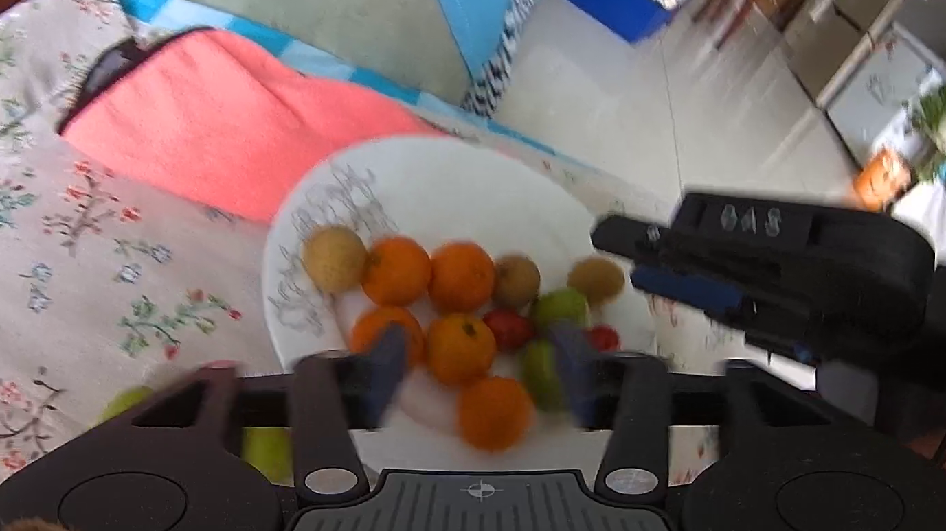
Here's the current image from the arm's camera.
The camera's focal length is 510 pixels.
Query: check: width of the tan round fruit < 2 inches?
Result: Yes.
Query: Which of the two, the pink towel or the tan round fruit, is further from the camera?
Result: The pink towel.
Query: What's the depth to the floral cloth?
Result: 7.3 inches.
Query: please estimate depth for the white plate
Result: 11.5 inches.
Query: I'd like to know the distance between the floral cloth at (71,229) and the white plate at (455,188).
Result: 8.2 inches.
